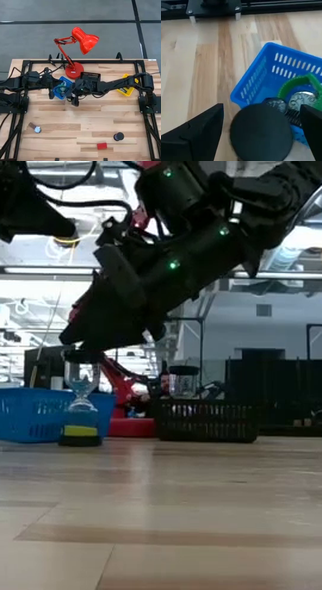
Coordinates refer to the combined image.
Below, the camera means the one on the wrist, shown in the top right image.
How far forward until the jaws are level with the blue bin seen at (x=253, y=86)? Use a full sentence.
The remaining forward travel before the fingers are even with the blue bin seen at (x=253, y=86) is 10.4 centimeters.
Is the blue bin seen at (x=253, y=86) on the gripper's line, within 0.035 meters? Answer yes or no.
Yes
